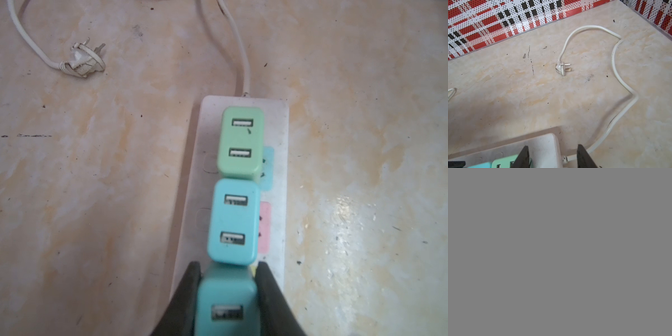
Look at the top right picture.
Query: Estimate the distance from the fingertips to the white power strip at <545, 147>. Round it. Spell it out.
Result: Nine centimetres.
